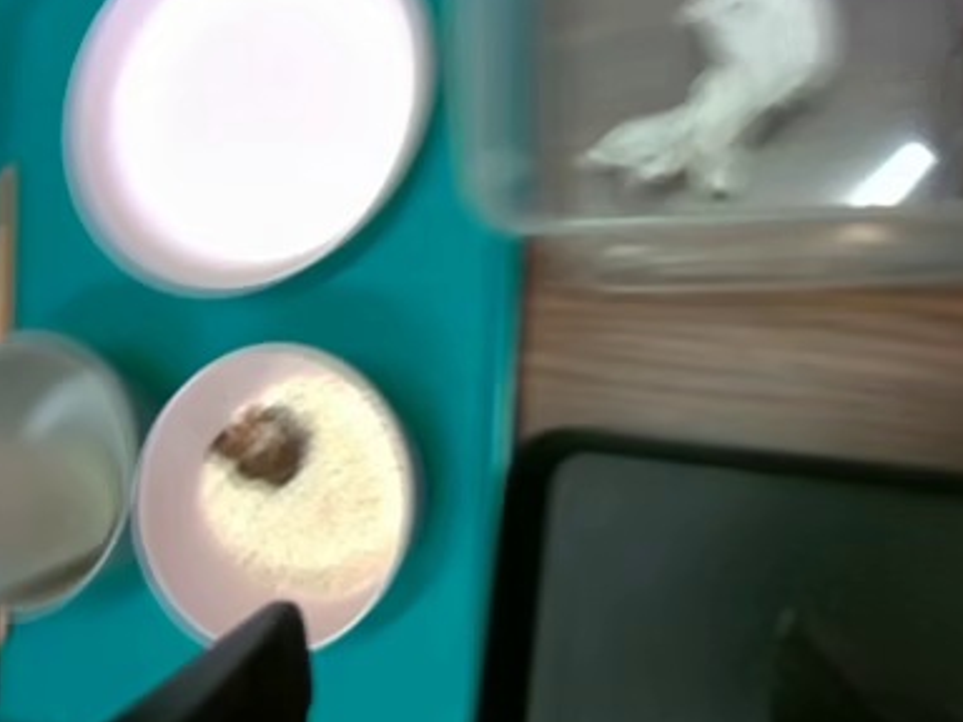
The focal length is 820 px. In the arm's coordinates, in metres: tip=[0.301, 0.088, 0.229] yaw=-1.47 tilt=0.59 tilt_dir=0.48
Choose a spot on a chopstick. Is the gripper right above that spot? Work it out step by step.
Chopstick: pixel (6, 189)
Going straight down, the gripper lands at: (682, 506)
Error right in the picture: about -0.348 m
Error up in the picture: about 0.155 m
Picture right, in the arm's axes = (cos(yaw), sin(yaw)) = (cos(-1.47), sin(-1.47)) = (0.101, -0.995)
Picture up, in the arm's axes = (-sin(yaw), cos(yaw)) = (0.995, 0.101)
Move = error right * picture right + error up * picture up = -0.348 * (0.101, -0.995) + 0.155 * (0.995, 0.101) = (0.119, 0.362) m
New position = tip + move = (0.301, 0.088) + (0.119, 0.362) = (0.420, 0.450) m
Distance to move = sqrt(0.119^2 + 0.362^2) = 0.381 m
Lined up (within 0.02 m)? 0.381 >= 0.02, so no
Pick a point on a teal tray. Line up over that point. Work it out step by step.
Teal tray: pixel (407, 304)
Going straight down, the gripper lands at: (682, 506)
Error right in the picture: about -0.120 m
Error up in the picture: about 0.086 m
Picture right, in the arm's axes = (cos(yaw), sin(yaw)) = (cos(-1.47), sin(-1.47)) = (0.101, -0.995)
Picture up, in the arm's axes = (-sin(yaw), cos(yaw)) = (0.995, 0.101)
Move = error right * picture right + error up * picture up = -0.120 * (0.101, -0.995) + 0.086 * (0.995, 0.101) = (0.073, 0.128) m
New position = tip + move = (0.301, 0.088) + (0.073, 0.128) = (0.374, 0.216) m
Distance to move = sqrt(0.073^2 + 0.128^2) = 0.147 m
Already lined up (within 0.02 m)? 0.147 >= 0.02, so no
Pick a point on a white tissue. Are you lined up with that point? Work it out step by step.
White tissue: pixel (758, 13)
Going straight down, the gripper lands at: (682, 506)
Error right in the picture: about 0.033 m
Error up in the picture: about 0.183 m
Picture right, in the arm's axes = (cos(yaw), sin(yaw)) = (cos(-1.47), sin(-1.47)) = (0.101, -0.995)
Picture up, in the arm's axes = (-sin(yaw), cos(yaw)) = (0.995, 0.101)
Move = error right * picture right + error up * picture up = 0.033 * (0.101, -0.995) + 0.183 * (0.995, 0.101) = (0.185, -0.014) m
New position = tip + move = (0.301, 0.088) + (0.185, -0.014) = (0.486, 0.074) m
Distance to move = sqrt(0.185^2 + (-0.014)^2) = 0.186 m
Lined up (within 0.02 m)? 0.186 >= 0.02, so no
